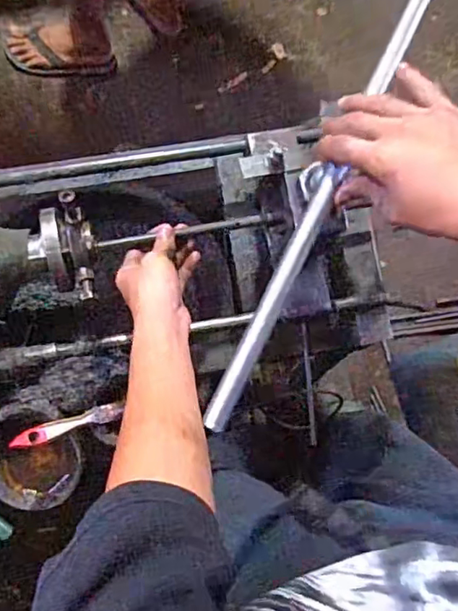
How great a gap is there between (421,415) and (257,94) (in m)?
0.89

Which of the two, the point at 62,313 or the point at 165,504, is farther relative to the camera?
the point at 62,313

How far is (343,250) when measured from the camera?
68.9 centimetres

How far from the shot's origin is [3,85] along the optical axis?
1.33 metres

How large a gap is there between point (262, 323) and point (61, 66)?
1156mm

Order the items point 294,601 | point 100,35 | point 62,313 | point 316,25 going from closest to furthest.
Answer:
point 294,601
point 62,313
point 100,35
point 316,25

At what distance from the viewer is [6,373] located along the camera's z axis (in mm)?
608

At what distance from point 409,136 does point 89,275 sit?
12.96 inches

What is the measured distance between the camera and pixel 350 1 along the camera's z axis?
1.49 meters

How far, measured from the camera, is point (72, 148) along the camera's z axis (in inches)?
54.67

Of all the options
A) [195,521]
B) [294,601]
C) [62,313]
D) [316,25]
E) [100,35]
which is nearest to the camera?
[294,601]

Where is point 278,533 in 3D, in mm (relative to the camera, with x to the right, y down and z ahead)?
(48, 227, 554)

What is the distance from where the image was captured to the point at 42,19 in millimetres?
1321

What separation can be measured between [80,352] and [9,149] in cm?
92.8

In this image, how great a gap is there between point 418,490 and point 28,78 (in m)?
1.23

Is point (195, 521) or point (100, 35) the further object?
point (100, 35)

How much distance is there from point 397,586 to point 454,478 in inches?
17.15

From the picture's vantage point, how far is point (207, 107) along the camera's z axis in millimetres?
1438

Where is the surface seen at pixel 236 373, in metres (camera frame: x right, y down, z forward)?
(0.005, 0.054, 0.435)

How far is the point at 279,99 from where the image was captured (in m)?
1.47

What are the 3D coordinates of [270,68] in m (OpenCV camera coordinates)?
(0.100, -0.591, 1.458)

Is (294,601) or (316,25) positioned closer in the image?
(294,601)

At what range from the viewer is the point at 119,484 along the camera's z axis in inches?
15.71
